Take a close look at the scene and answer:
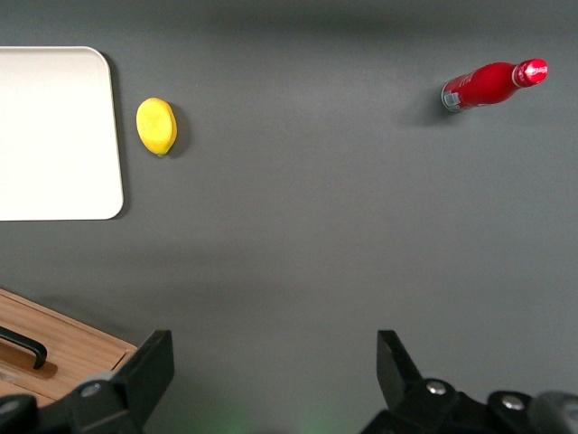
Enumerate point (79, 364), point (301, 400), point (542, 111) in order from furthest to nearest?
point (301, 400), point (542, 111), point (79, 364)

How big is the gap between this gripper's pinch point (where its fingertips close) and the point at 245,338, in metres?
0.519

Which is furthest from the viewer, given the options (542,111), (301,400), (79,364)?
(301,400)

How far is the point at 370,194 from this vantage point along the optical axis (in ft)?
1.952

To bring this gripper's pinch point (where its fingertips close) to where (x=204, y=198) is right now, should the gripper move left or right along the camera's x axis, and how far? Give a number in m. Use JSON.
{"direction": "left", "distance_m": 0.140}

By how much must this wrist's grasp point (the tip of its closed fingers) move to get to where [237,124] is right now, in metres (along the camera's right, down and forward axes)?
(-0.082, -0.205, 0.412)

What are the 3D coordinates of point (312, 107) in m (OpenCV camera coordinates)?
(0.032, -0.179, 0.565)

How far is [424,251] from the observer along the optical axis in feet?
2.024

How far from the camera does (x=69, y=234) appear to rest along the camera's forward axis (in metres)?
0.593

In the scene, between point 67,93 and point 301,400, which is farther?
point 301,400

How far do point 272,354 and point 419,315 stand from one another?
0.926ft

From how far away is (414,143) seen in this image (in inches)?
22.88

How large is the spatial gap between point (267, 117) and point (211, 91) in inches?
3.86

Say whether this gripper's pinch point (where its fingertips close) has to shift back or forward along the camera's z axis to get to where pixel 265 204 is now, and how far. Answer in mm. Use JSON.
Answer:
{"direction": "forward", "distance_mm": 438}

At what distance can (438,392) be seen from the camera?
9.2cm

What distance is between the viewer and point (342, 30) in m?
0.545

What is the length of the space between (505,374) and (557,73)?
552 mm

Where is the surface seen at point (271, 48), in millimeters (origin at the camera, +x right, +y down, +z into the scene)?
(-35, -267, 547)

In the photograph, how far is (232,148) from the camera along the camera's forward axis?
0.574m

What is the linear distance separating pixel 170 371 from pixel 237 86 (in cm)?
49.9

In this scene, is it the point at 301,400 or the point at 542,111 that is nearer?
the point at 542,111

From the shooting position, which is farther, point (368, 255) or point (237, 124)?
point (368, 255)

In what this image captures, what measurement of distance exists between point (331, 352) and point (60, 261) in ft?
1.674

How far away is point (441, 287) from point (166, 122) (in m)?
0.545

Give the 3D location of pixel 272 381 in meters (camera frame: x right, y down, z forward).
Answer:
(-0.040, 0.310, 0.656)

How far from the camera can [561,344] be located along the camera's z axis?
0.661 metres

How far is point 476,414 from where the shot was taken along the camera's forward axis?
3.60 inches
